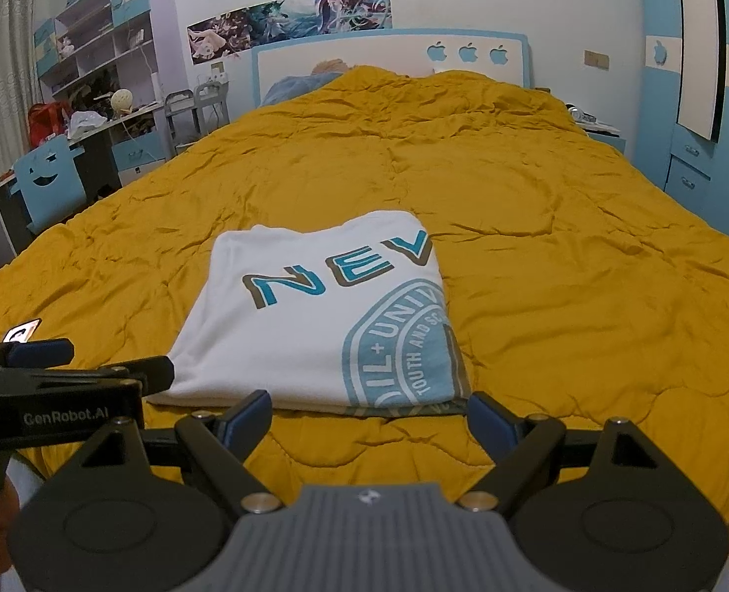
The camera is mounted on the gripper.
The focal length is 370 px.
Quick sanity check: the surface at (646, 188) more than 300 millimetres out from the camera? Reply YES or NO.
YES.
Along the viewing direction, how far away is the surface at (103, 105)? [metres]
1.918 metres.
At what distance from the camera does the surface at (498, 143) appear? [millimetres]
935 millimetres.
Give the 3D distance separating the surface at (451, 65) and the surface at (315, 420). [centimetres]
210.5 centimetres.
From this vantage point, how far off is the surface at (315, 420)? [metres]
0.257 metres.
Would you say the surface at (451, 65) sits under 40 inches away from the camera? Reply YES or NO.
NO.
